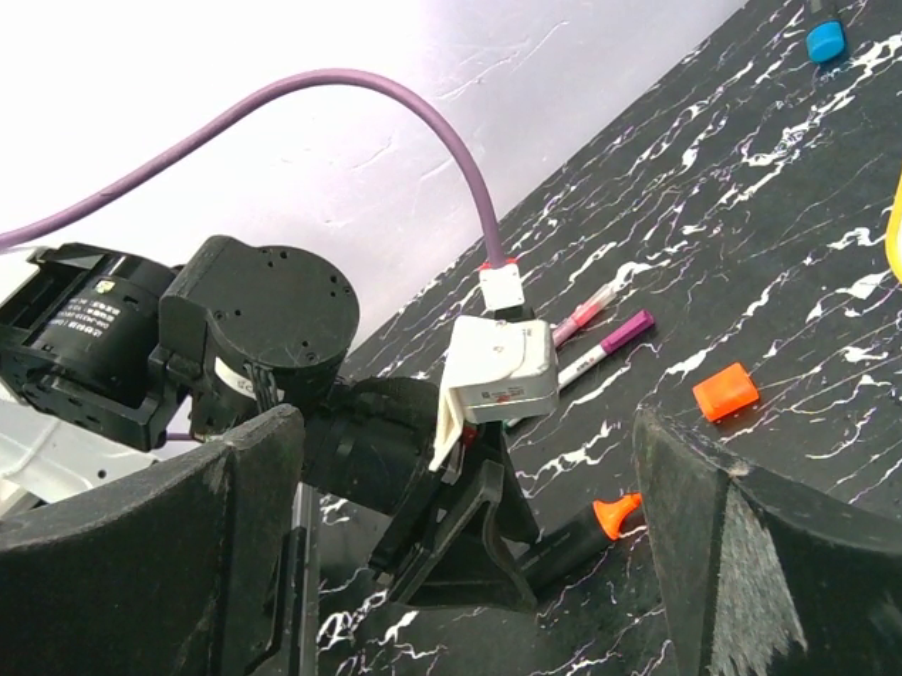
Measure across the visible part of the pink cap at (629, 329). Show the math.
Physical size ~ 4.0 cm
Edges: (603, 348), (650, 315)
Size in the image = sqrt((650 - 603)**2 + (348 - 315)**2) = 57 px
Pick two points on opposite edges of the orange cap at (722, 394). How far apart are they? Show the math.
Physical size ~ 3.2 cm
Edges: (699, 407), (750, 379)
Size in the image = sqrt((750 - 699)**2 + (407 - 379)**2) = 58 px
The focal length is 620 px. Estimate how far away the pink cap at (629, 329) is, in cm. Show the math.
Distance = focal length * physical size / size in the image = 620 * 4.0 / 57 = 43.5 cm
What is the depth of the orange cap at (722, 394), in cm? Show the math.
Distance = focal length * physical size / size in the image = 620 * 3.2 / 58 = 34.2 cm
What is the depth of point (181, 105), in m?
0.64
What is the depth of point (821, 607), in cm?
6.4
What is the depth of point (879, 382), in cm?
30.9
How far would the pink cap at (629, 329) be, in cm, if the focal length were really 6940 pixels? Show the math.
Distance = focal length * physical size / size in the image = 6940 * 4.0 / 57 = 487.0 cm
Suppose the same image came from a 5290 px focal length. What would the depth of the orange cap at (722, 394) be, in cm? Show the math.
Distance = focal length * physical size / size in the image = 5290 * 3.2 / 58 = 291.9 cm
